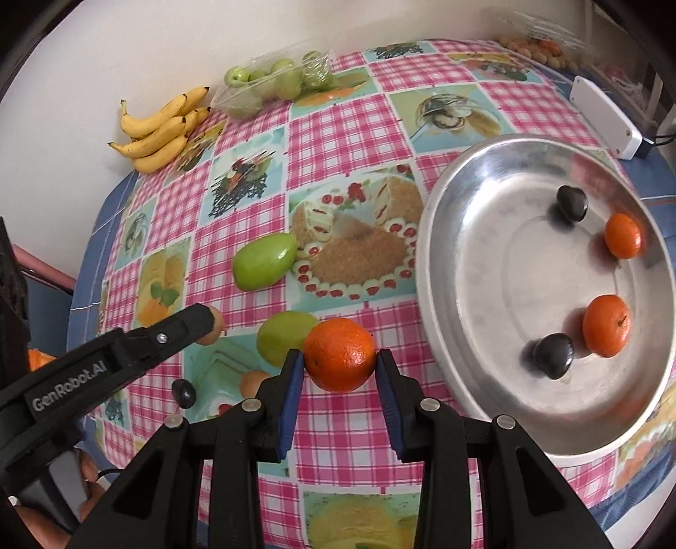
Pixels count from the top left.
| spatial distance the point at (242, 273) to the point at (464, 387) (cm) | 16.2 |
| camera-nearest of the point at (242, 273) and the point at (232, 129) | point at (242, 273) |
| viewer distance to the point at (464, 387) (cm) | 11.2 |
